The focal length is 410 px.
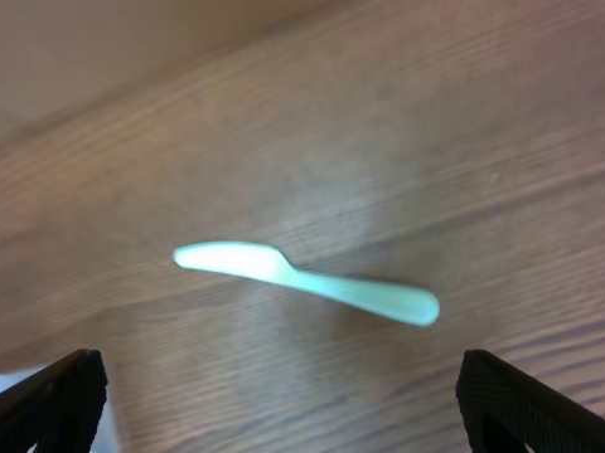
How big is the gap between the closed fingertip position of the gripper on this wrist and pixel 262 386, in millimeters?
194

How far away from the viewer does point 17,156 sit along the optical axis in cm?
31.2

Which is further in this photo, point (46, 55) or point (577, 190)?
point (577, 190)

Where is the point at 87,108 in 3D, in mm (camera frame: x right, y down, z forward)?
(-169, -93, 308)

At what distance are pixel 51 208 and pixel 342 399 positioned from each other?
0.847 ft

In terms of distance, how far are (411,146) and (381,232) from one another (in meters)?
0.061

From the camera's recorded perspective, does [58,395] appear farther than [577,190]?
No

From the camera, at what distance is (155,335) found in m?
0.285

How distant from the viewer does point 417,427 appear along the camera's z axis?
0.260m

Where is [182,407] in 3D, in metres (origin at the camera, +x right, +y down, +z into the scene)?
(-0.084, 0.125, 0.278)

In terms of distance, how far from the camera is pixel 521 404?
74mm

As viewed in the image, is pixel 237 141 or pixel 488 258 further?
pixel 237 141

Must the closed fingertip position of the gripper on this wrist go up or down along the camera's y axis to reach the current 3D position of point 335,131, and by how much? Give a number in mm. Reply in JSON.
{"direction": "up", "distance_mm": 101}

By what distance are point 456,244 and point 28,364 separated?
0.320m

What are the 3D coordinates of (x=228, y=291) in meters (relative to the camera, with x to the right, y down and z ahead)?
(-0.052, 0.045, 0.283)

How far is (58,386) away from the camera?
73mm

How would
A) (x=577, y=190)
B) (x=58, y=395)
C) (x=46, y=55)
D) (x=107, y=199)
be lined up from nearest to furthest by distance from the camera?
(x=58, y=395) → (x=46, y=55) → (x=577, y=190) → (x=107, y=199)

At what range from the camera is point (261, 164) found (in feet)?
0.950

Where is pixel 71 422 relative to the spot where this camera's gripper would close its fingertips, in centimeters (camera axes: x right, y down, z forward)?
(-4.0, 0.5, -1.5)

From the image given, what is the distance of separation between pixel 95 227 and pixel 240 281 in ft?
0.396

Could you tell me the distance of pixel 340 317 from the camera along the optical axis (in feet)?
0.894

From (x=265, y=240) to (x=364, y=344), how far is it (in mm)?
95

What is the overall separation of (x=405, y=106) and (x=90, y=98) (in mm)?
235

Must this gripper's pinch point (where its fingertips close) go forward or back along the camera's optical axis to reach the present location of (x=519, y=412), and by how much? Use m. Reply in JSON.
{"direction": "back", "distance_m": 0.021}

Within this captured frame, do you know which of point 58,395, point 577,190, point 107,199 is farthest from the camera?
point 107,199

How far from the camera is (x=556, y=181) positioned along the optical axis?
0.875 feet

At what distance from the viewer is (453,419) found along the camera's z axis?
25.9cm
